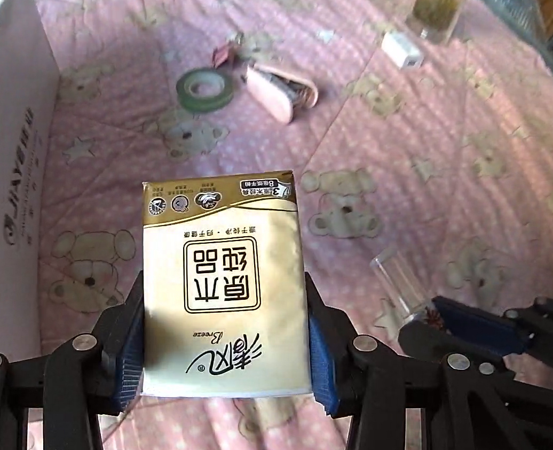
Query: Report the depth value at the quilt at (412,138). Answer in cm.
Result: Looks like 26.7 cm.
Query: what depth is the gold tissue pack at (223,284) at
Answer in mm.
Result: 95 mm or so.
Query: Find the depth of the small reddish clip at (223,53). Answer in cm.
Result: Approximately 27.1 cm.
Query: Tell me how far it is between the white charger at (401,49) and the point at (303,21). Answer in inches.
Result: About 4.6 in apart.
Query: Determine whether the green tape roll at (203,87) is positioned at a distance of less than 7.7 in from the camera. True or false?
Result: false
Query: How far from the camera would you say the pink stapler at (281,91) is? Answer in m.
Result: It's 0.239 m away.
